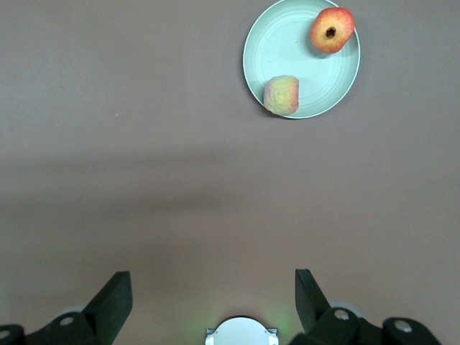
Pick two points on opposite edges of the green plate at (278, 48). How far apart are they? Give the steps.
Real span ≈ 22.8 cm
Edge pixels: (243, 59), (359, 59)
Apparent span = 359 - 243 = 116 px
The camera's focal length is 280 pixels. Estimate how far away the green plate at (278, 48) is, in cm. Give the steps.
Depth = focal length · real span / apparent span = 280 · 22.8 / 116 = 55.0 cm
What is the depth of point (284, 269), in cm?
67.4
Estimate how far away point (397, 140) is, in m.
0.588
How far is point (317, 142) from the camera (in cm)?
59.7
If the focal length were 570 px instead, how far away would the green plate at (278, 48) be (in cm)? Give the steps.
Depth = focal length · real span / apparent span = 570 · 22.8 / 116 = 112.0 cm
